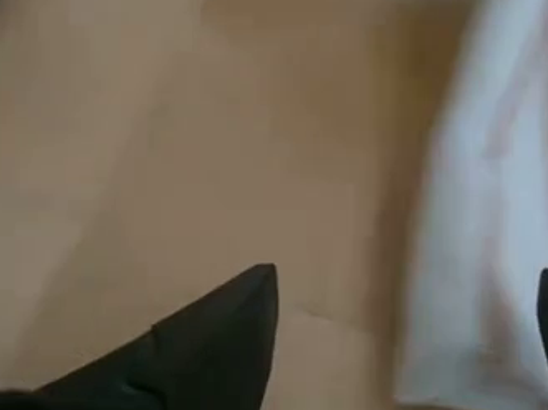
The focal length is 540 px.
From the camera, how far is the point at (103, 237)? 127 mm
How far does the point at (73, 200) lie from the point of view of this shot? 129 mm
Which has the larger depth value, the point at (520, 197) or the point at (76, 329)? the point at (520, 197)
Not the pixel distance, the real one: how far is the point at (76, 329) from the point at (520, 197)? 124 mm
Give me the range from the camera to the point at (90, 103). 142 mm
